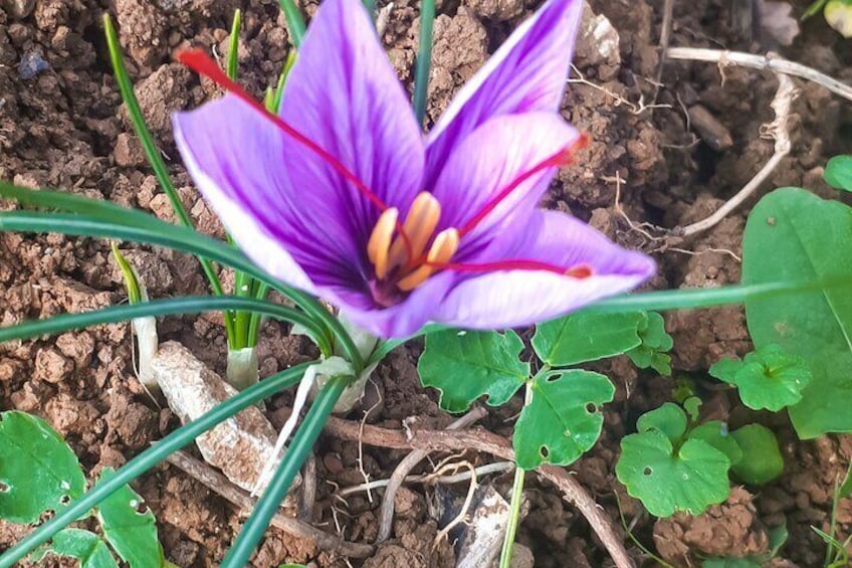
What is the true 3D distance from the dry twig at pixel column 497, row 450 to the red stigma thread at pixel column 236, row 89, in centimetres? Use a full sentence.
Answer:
From the dry twig at pixel column 497, row 450 to the red stigma thread at pixel column 236, row 89 it is 7.4 cm.
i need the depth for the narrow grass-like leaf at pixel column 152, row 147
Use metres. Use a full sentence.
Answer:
The depth of the narrow grass-like leaf at pixel column 152, row 147 is 0.153 m.
